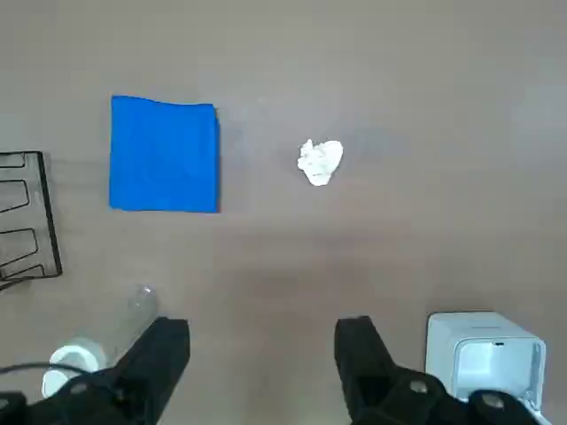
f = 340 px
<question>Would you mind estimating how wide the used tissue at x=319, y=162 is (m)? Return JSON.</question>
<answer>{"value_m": 0.073}</answer>
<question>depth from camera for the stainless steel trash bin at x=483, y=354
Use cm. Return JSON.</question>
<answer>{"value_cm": 66.0}</answer>
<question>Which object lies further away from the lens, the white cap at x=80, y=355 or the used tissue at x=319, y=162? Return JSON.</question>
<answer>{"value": "used tissue"}</answer>
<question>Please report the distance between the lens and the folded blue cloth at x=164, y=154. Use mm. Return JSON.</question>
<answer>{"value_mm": 588}</answer>
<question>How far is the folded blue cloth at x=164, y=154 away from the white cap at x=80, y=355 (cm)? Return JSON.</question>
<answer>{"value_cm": 32.9}</answer>
